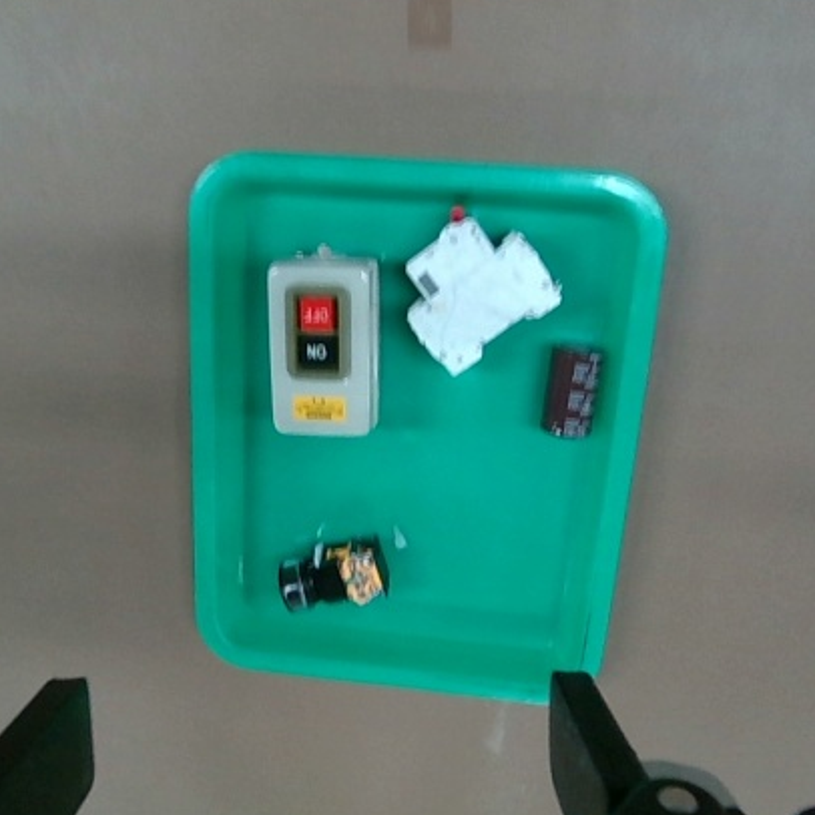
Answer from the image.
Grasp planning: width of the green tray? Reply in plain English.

Something like 25.9 cm.

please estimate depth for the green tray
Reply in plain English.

Approximately 49.3 cm.

